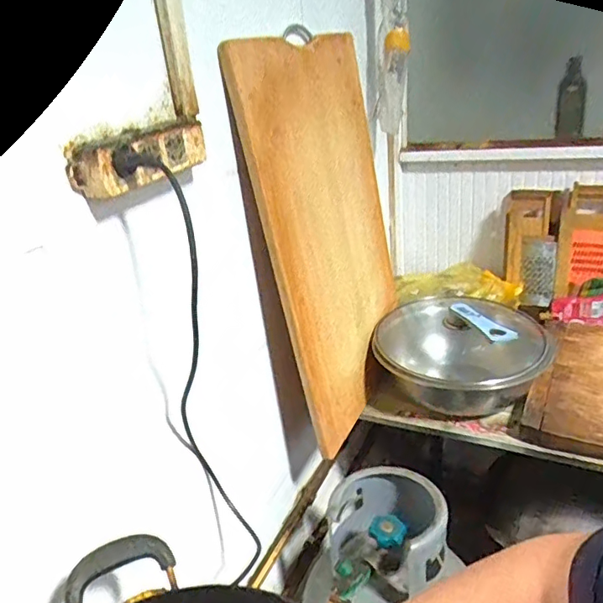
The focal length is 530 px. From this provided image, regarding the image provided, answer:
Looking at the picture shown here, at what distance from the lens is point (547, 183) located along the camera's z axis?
1.429 m

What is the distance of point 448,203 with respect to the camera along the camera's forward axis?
1531 mm

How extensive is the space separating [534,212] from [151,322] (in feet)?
3.711

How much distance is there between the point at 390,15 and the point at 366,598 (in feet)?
3.755

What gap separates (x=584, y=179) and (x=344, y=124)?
731mm

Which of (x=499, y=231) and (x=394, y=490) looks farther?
(x=499, y=231)

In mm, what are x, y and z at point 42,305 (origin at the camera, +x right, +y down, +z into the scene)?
(-302, 4, 622)

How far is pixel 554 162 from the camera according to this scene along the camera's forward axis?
1.388 m

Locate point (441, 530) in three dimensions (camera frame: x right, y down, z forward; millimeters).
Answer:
(216, 354, 825)

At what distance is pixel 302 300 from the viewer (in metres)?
0.882

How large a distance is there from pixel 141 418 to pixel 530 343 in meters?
0.821

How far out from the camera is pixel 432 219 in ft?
5.107

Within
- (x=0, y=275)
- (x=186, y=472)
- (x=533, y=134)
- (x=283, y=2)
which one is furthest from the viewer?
(x=533, y=134)

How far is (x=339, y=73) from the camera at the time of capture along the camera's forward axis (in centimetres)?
101.6

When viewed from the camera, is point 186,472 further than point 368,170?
No

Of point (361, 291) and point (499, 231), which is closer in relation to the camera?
point (361, 291)

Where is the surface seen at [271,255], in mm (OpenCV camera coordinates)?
(-47, -72, 833)

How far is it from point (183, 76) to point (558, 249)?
109.6 cm

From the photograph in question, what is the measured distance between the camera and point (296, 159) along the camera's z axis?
852 mm

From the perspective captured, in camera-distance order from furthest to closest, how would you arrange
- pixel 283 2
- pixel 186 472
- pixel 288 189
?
1. pixel 283 2
2. pixel 288 189
3. pixel 186 472

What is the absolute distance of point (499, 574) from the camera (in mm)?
298

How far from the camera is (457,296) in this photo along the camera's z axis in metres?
1.285

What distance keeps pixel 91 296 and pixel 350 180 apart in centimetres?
57.9
